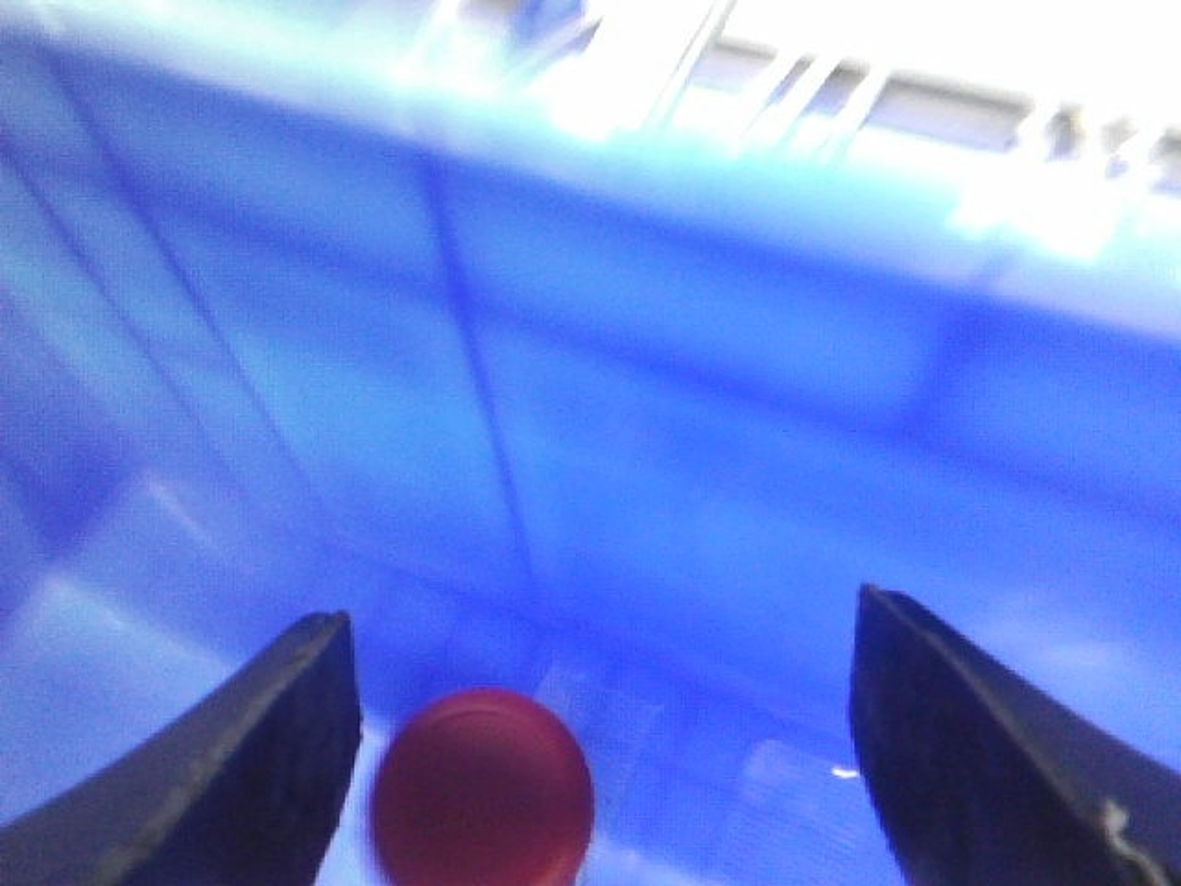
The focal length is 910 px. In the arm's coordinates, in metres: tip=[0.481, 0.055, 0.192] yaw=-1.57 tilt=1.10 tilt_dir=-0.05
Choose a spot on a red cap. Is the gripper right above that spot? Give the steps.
Red cap: at (482, 785)
Spot straight below the gripper: (585, 819)
Error right in the image ~ -0.018 m
Error up in the image ~ 0.006 m
Image right, in the arm's axes = (cos(yaw), sin(yaw)) = (cos(-1.57), sin(-1.57)) = (0.001, -1.000)
Image up, in the arm's axes = (-sin(yaw), cos(yaw)) = (1.000, 0.001)
Move = error right * image right + error up * image up = -0.018 * (0.001, -1.000) + 0.006 * (1.000, 0.001) = (0.006, 0.018) m
New position = tip + move = (0.481, 0.055) + (0.006, 0.018) = (0.487, 0.073) m
Length of the move = sqrt(0.006**2 + 0.018**2) = 0.019 m
Lined up (within 0.02 m)? 0.019 < 0.02, so yes
